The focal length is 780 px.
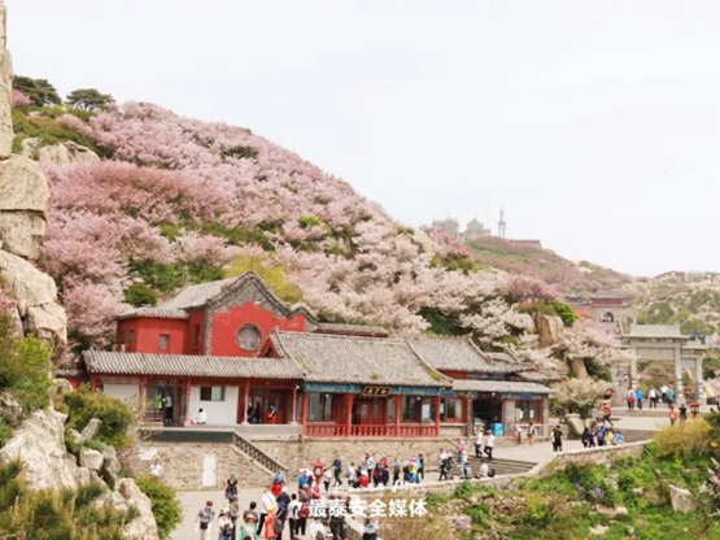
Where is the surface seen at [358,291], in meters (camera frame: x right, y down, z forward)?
(-0.09, 1.53, 55.63)

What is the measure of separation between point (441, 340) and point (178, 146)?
128ft

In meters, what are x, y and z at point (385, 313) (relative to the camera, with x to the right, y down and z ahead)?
(1.71, 2.86, 51.14)

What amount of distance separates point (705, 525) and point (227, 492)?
672 inches

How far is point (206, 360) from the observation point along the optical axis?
32.9m

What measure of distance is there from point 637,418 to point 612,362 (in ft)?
33.2

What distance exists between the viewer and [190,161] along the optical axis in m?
70.3

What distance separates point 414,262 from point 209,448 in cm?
3205

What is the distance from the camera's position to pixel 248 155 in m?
78.5

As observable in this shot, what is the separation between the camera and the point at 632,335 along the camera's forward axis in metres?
49.2

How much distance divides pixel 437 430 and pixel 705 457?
11662mm

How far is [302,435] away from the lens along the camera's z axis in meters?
32.8

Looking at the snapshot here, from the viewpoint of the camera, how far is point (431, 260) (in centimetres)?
6136

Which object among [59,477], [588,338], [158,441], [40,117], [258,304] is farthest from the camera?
[40,117]

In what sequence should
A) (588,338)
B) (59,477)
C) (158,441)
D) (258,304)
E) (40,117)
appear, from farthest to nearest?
(40,117) > (588,338) > (258,304) > (158,441) > (59,477)

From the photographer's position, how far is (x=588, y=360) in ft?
176

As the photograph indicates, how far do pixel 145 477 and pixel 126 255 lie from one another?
2877 centimetres

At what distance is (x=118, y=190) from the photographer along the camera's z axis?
5416cm

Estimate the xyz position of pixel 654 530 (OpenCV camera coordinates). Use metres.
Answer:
(10.49, 9.26, 27.61)

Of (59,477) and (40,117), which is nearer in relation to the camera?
(59,477)

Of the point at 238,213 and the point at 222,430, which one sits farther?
the point at 238,213

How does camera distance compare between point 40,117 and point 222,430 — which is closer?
point 222,430

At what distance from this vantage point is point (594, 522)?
27.8m
